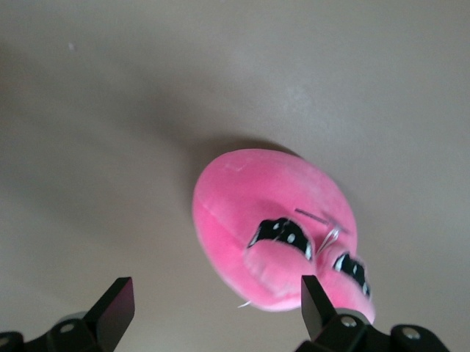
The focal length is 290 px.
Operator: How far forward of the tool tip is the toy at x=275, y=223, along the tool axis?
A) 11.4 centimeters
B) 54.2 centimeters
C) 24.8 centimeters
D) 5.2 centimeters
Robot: D
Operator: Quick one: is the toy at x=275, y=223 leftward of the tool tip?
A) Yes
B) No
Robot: B
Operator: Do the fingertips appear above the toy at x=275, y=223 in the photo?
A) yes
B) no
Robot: B
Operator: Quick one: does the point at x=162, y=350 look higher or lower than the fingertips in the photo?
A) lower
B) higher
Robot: A
